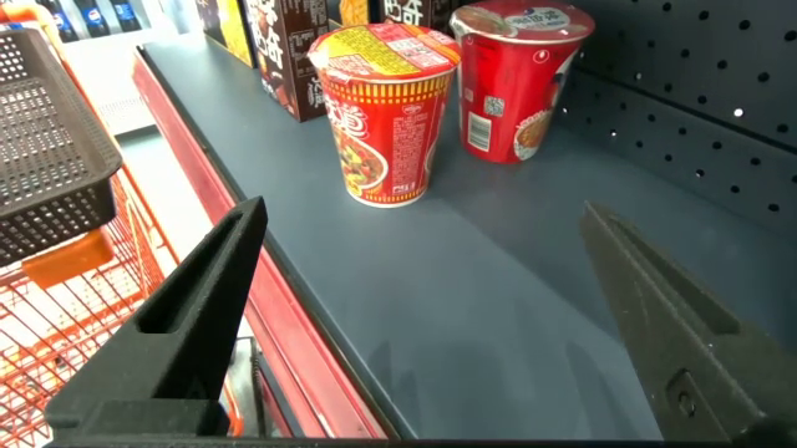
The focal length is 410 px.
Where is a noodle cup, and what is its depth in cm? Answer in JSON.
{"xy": [386, 62], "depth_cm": 25.2}
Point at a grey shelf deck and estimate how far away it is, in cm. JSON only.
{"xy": [450, 281], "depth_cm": 26.5}
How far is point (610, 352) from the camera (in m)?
0.232
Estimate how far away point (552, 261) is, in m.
0.280
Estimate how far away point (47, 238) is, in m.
0.428
